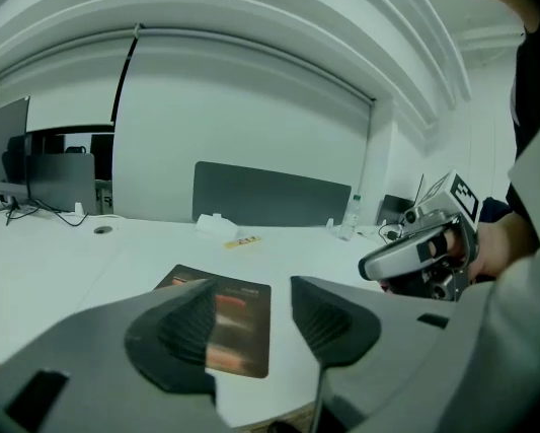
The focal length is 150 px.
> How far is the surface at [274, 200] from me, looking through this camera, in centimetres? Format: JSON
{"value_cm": 65.9}
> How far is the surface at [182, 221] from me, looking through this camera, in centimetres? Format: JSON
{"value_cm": 79.3}
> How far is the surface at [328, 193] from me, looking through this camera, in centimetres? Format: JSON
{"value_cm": 76.7}
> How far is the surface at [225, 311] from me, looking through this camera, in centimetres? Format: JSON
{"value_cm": 26.1}
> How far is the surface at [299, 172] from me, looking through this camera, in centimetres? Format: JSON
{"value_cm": 96.3}
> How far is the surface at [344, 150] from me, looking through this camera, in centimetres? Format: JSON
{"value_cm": 104.7}
